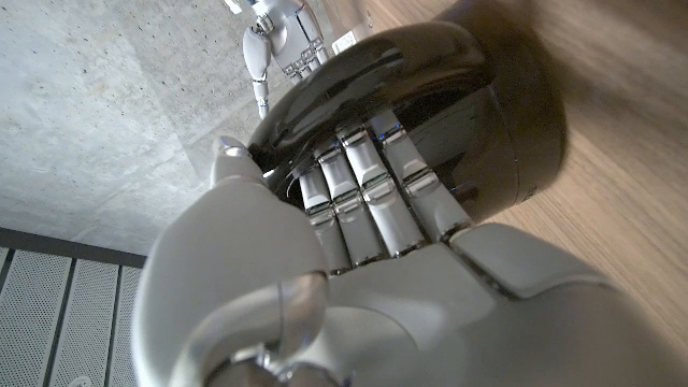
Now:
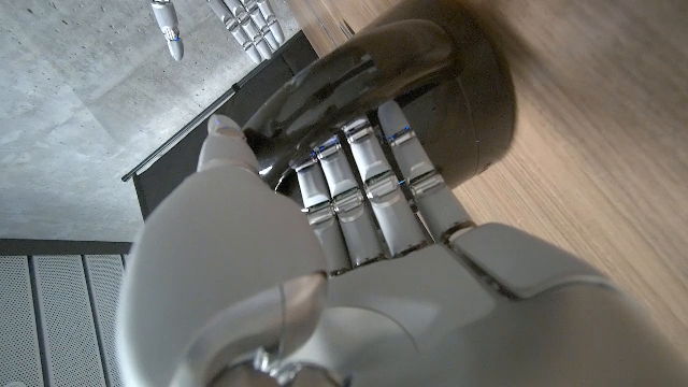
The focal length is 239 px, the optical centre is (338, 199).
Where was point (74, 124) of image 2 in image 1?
[173, 162]
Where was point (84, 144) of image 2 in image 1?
[176, 178]
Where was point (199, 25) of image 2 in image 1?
[274, 87]
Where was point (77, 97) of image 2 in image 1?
[180, 142]
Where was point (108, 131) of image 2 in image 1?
[194, 169]
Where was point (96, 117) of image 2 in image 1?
[188, 158]
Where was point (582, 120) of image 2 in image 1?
[607, 161]
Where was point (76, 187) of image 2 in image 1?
[164, 212]
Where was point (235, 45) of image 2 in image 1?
hidden
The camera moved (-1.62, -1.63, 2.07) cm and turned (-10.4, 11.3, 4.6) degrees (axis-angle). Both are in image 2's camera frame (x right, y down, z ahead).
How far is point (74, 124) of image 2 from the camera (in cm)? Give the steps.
Match in image 1: (173, 162)
Lens distortion: small
Without the rotation = (173, 162) rotated by (10.4, -11.3, -4.6) degrees = (75, 123)
Parallax in x = 75 - 74 = 1 px, too small to triangulate
Estimated depth ≈ 82.6 cm
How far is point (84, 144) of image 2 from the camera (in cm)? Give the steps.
Match in image 1: (176, 178)
Lens distortion: small
Without the rotation = (176, 178) rotated by (10.4, -11.3, -4.6) degrees = (85, 143)
Parallax in x = 85 - 84 = 1 px, too small to triangulate
Estimated depth ≈ 90.2 cm
